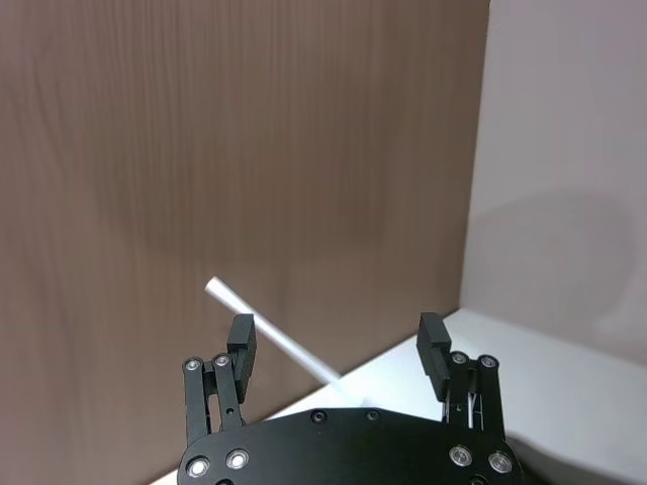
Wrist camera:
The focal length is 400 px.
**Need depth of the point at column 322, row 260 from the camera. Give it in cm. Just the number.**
41.2

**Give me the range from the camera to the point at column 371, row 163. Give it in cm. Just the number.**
43.2

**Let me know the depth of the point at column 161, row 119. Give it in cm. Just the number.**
26.3

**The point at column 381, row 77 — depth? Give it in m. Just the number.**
0.412

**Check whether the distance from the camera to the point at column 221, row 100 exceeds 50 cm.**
No

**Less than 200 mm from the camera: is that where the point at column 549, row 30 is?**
No

